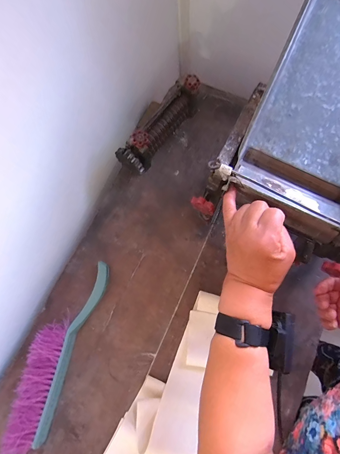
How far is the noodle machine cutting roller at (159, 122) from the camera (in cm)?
57.8
